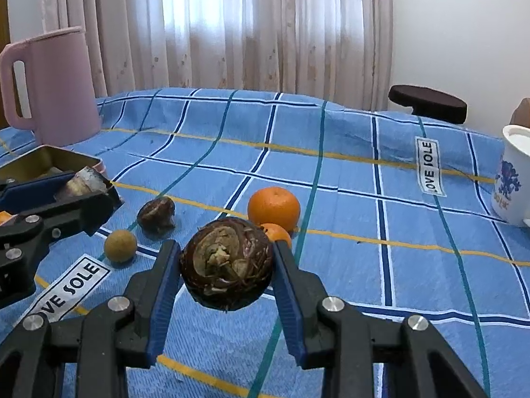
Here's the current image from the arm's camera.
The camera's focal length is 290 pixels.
<question>In the photo, is the small yellow fruit at column 119, row 247 right or left of the brown fruit at column 225, row 262?
A. right
B. left</question>
<answer>B.</answer>
<question>To end up at the brown fruit at column 225, row 262, does the small yellow fruit at column 119, row 247 have to move farther from the camera or closer to it?
A. closer
B. farther</question>
<answer>A.</answer>
<question>Is the brown fruit at column 225, row 262 too wide to grasp if the fingers open to 60 mm?
A. Yes
B. No</question>
<answer>B.</answer>
